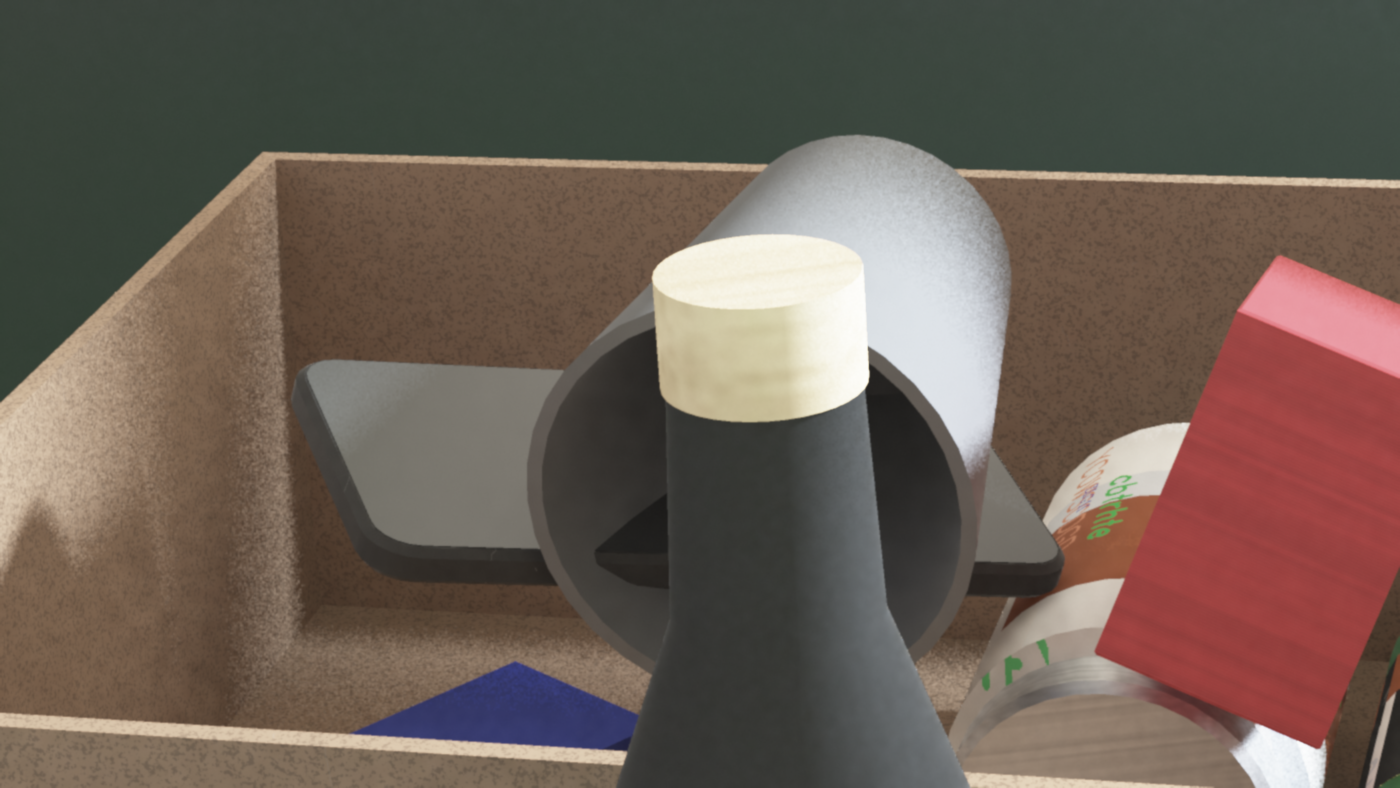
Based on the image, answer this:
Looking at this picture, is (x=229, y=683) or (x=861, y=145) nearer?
(x=861, y=145)

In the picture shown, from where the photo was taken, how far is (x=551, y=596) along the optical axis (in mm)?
1045

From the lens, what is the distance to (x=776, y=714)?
2.016 feet

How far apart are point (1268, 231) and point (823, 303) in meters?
0.382

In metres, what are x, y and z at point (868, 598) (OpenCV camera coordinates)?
(0.024, 0.030, 0.619)

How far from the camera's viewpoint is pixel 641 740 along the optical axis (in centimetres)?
63.1

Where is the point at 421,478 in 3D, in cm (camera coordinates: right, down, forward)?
(-5.5, 1.7, 84.2)

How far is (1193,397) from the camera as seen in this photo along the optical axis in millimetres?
983

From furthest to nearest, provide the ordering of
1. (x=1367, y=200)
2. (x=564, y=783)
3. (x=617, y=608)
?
(x=1367, y=200) → (x=617, y=608) → (x=564, y=783)

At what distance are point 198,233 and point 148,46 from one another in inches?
17.39

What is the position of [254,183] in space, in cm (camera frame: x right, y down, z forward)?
(-10.5, -5.0, 100.6)

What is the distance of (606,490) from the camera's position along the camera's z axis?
2.765 feet

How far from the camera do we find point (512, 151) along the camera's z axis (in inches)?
55.65

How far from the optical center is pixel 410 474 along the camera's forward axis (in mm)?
843

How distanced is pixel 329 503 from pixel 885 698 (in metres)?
0.447

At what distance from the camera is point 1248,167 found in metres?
1.409

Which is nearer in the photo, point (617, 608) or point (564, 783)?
point (564, 783)

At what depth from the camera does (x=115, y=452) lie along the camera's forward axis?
93.1cm

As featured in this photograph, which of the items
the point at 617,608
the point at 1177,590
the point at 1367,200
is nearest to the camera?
the point at 1177,590

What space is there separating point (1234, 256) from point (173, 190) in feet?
1.783

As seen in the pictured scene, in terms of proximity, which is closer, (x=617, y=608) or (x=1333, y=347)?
(x=1333, y=347)

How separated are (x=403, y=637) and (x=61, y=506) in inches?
6.15

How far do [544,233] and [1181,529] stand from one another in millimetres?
278
